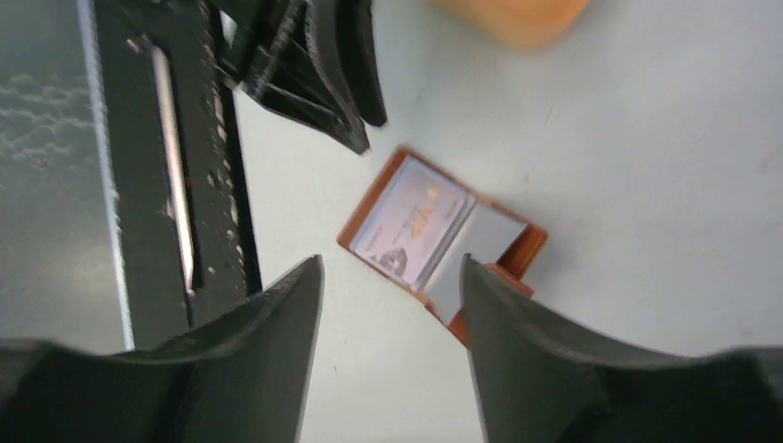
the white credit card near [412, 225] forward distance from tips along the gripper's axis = 129 mm
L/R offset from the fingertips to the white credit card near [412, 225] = 17 mm to the right
